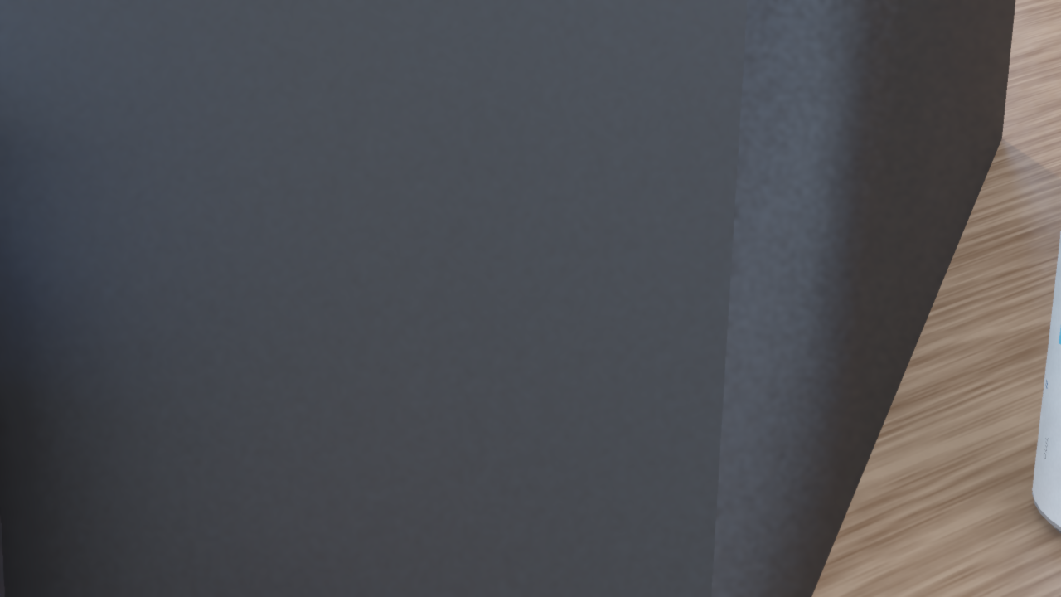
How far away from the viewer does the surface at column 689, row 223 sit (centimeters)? 44.6 centimeters
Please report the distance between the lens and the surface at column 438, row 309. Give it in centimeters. 46.5 centimeters
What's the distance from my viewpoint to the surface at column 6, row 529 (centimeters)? 50.6 centimeters
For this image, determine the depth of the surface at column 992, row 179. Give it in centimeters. 81.4 centimeters
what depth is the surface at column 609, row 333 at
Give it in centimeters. 45.7 centimeters
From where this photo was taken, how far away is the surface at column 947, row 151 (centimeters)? 71.2 centimeters
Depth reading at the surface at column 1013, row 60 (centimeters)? 91.4 centimeters
